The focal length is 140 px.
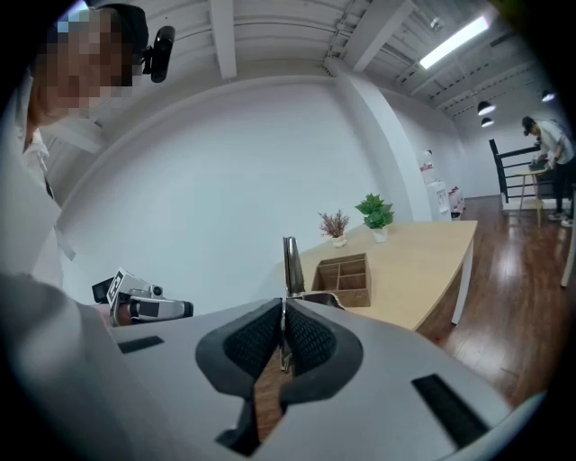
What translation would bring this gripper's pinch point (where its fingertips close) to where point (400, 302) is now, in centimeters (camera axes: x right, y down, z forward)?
(33.8, 15.5, 19.4)

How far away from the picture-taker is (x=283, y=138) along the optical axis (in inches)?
44.16

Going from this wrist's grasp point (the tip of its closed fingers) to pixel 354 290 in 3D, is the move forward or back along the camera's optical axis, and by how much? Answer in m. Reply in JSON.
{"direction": "forward", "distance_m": 0.251}

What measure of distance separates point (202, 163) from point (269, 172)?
1.931 ft

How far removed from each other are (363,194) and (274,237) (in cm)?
102.2

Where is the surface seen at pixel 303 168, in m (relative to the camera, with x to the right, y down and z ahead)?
(0.157, -0.570, 1.162)

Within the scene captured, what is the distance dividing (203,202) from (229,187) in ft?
0.787

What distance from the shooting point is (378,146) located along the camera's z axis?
119.7 cm

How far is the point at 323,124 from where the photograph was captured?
119.9 centimetres

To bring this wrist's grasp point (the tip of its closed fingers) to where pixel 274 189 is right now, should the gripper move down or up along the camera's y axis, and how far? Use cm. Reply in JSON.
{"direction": "up", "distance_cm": 40.9}

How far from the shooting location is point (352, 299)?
366 mm

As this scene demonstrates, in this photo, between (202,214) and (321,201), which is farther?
(321,201)

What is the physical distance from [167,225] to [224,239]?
0.528 meters

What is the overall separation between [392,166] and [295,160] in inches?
41.63

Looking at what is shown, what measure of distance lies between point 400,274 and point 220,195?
1228 millimetres

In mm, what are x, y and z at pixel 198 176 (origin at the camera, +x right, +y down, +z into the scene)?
(-743, -470, 984)

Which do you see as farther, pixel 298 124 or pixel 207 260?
pixel 298 124

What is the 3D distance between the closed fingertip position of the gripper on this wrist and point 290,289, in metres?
0.017

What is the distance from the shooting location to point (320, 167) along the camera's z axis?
119.4 centimetres

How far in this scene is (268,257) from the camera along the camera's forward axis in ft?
3.676

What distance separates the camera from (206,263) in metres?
1.016

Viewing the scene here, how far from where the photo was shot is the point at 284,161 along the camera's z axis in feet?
3.699

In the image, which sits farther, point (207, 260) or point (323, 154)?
point (323, 154)

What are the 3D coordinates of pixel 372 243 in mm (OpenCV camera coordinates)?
(537, 75, 769)

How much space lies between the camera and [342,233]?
0.929 m
